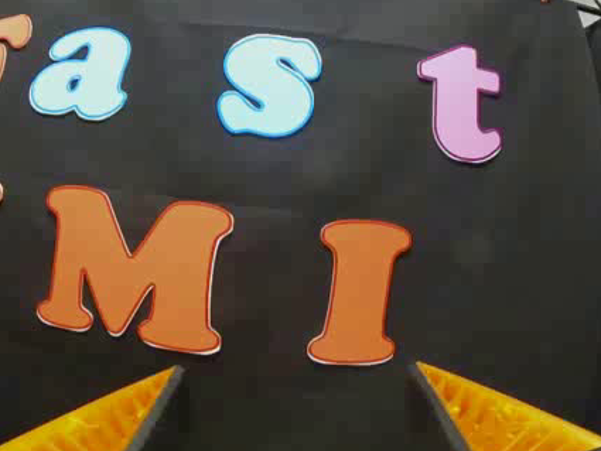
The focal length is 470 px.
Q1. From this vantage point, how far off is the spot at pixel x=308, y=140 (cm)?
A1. 82.0 cm

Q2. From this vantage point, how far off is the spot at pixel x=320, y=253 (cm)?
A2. 78.8 cm

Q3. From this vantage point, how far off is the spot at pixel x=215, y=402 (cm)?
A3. 74.6 cm

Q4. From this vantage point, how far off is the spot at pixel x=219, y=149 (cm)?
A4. 80.0 cm

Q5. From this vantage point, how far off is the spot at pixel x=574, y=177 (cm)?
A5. 88.8 cm

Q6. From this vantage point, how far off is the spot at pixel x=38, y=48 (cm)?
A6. 79.4 cm

